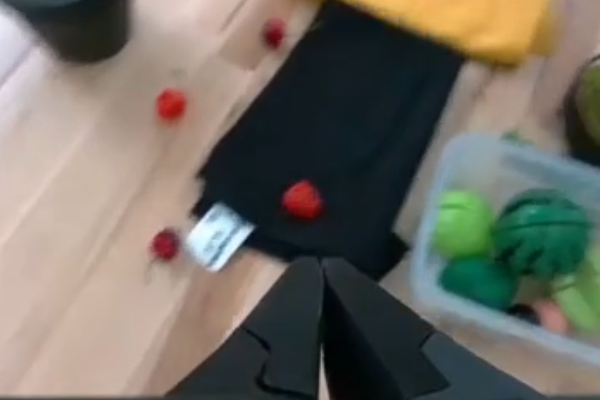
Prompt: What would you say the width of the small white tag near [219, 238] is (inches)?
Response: 1.8 in

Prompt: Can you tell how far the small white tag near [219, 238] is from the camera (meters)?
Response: 0.424 m

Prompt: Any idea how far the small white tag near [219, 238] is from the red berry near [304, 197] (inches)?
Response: 2.8 in

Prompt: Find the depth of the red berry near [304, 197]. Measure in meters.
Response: 0.421 m

